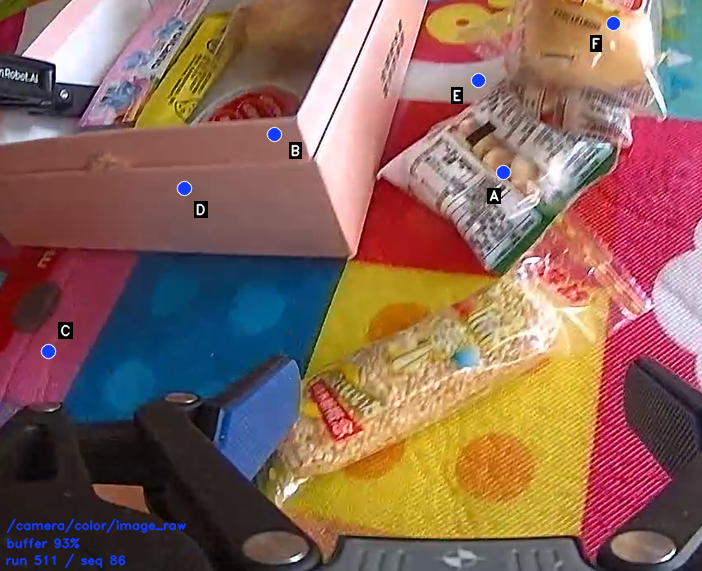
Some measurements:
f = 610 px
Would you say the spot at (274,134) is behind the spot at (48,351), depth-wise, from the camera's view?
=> No.
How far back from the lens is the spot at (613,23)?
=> Roughly 20.5 cm.
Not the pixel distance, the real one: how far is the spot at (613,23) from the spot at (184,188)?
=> Roughly 17.4 cm.
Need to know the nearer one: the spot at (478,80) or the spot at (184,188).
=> The spot at (184,188).
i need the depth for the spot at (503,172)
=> Roughly 22.5 cm.
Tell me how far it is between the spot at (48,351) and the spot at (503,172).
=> Roughly 20.7 cm.
